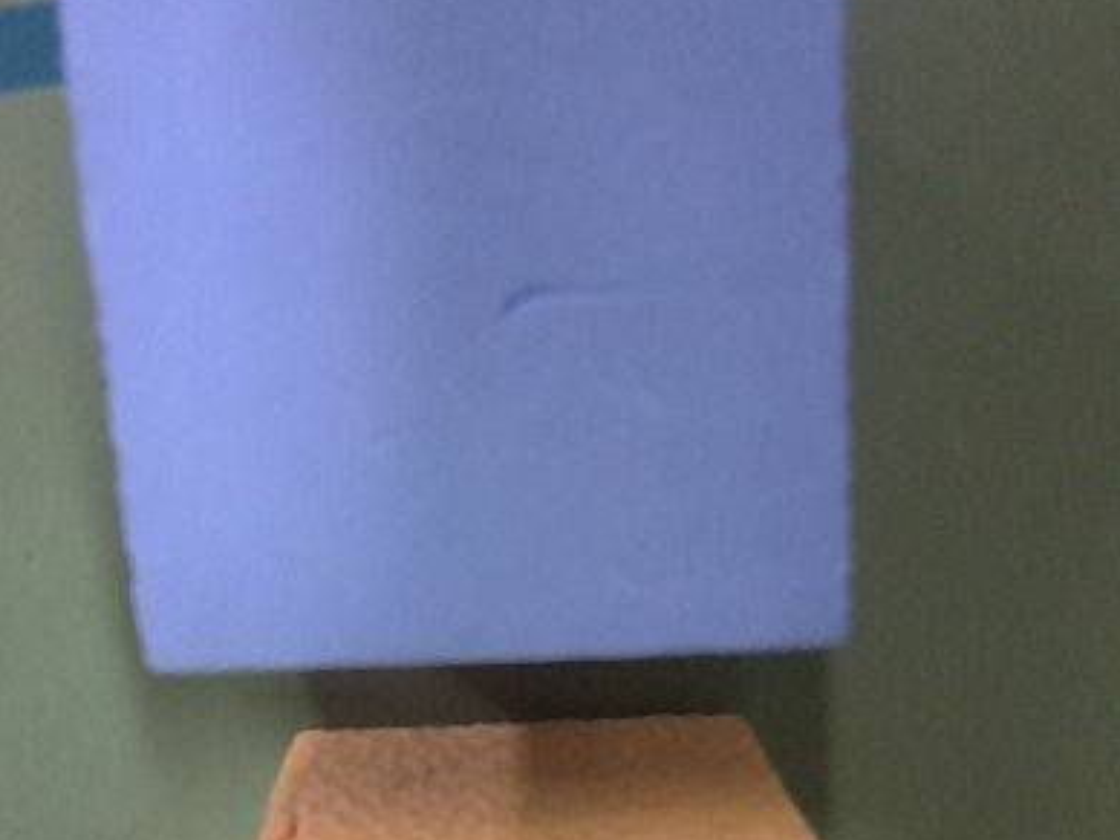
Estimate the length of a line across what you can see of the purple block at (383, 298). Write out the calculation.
Real size ≈ 6.0 cm
Edges: (101, 306), (846, 285)
Size in the image = √((846 − 101)² + (306 − 285)²) = 745 px
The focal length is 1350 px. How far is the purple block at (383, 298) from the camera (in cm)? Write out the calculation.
Distance = focal length × real size / size in the image = 1350 × 6.0 / 745 = 10.9 cm
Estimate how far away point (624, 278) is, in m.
0.11
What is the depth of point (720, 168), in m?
0.11
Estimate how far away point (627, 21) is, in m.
0.10
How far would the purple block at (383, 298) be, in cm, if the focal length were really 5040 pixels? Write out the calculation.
Distance = focal length × real size / size in the image = 5040 × 6.0 / 745 = 40.6 cm
